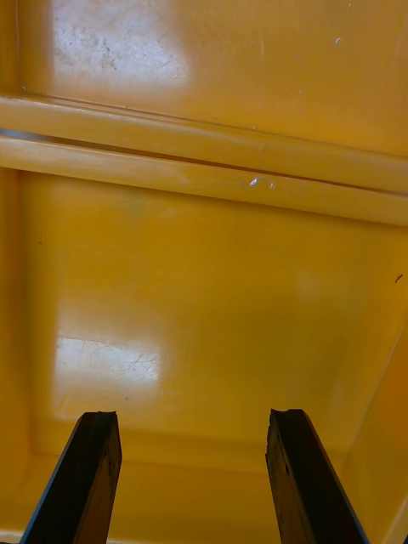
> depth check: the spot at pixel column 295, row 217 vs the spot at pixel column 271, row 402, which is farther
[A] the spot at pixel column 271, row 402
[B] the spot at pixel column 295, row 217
A
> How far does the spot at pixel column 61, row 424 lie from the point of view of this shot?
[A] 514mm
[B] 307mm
B
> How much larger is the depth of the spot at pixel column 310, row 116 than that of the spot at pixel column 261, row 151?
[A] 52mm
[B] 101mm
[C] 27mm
A
